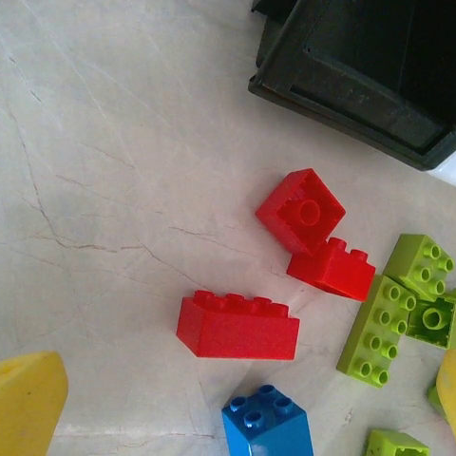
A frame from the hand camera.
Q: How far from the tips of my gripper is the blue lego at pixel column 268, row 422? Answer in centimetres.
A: About 9.7 centimetres straight-line.
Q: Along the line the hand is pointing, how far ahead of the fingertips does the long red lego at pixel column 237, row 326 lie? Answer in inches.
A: Still 2.2 inches.
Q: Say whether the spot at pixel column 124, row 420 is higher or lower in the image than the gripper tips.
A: In the image, the spot at pixel column 124, row 420 appears lower than the gripper tips.
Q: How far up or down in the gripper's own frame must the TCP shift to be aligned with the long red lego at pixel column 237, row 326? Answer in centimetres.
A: It's 3.4 centimetres down in the gripper's frame.
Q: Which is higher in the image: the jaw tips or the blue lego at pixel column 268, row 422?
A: In the image, the jaw tips appear higher than the blue lego at pixel column 268, row 422.
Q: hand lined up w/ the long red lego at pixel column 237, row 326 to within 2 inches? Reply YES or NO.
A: YES
